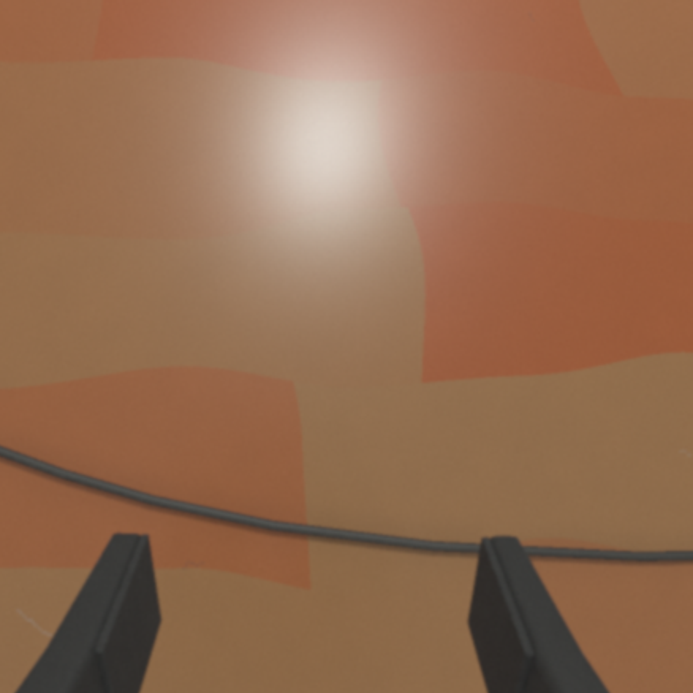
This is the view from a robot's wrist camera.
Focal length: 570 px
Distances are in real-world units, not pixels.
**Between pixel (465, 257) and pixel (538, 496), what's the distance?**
8.2 centimetres

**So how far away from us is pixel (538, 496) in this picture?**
18.3 centimetres

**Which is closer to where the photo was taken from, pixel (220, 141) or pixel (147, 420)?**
pixel (147, 420)

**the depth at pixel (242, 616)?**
16.1 centimetres

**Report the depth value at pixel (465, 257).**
20.0 centimetres

